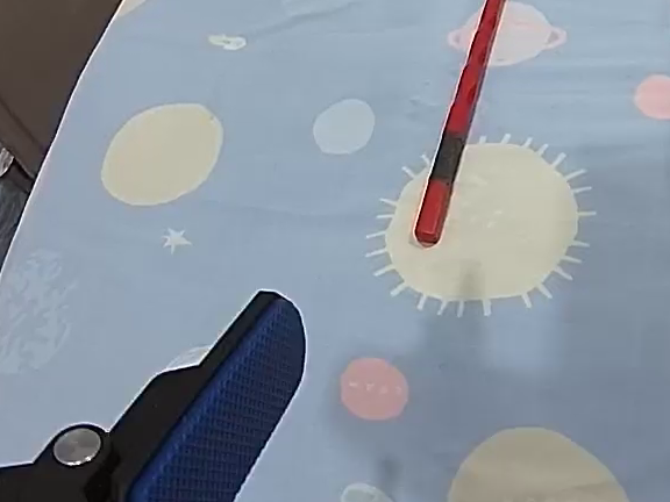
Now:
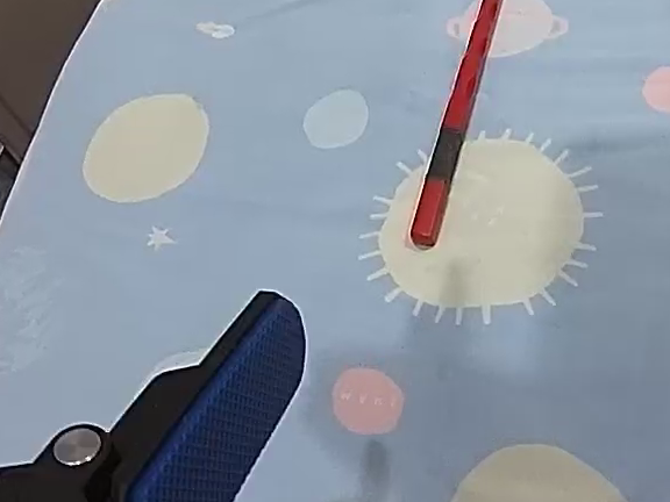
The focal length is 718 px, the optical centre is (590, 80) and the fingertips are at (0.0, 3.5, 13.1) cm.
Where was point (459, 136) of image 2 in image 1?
[460, 141]
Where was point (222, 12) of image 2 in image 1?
[233, 25]
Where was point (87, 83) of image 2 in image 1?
[101, 94]
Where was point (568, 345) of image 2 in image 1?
[565, 338]
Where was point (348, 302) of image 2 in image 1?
[352, 300]
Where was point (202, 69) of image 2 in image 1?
[214, 79]
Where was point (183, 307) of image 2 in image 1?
[190, 307]
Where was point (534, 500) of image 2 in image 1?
[530, 481]
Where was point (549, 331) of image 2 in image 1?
[547, 324]
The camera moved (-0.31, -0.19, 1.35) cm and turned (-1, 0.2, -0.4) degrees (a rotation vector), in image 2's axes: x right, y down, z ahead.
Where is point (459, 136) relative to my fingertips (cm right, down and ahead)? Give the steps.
Same point in image 1: (460, 141)
Lens distortion: small
With the camera's turn undone = (460, 141) rotated by (1, -0.2, 0.4) degrees = (457, 128)
Disparity in y = 128 - 136 = -8 px, too small to triangulate
Depth ≈ 23.3 cm
Right of the camera = (x - centre x) * depth / focal length = (459 - 590) * 23.3 / 718 = -4.3 cm
Down from the camera = (y - centre y) * depth / focal length = (136 - 80) * 23.3 / 718 = 1.8 cm
Offset = (right, down, depth) - fingertips = (-4.3, 1.8, 23.3) - (0.0, 3.5, 13.1) = (-4.3, -1.7, 10.2) cm
Between the fingers? no
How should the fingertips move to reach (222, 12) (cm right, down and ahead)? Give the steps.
Same point in image 1: (233, 25)
Lens distortion: too large to triangulate
Depth ≈ 28.2 cm
Right of the camera ≈ -16.0 cm
Down from the camera ≈ -3.0 cm
Offset = (right, down, depth) - fingertips = (-16.0, -3.0, 28.2) - (0.0, 3.5, 13.1) = (-16.0, -6.5, 15.1) cm
Between the fingers? no
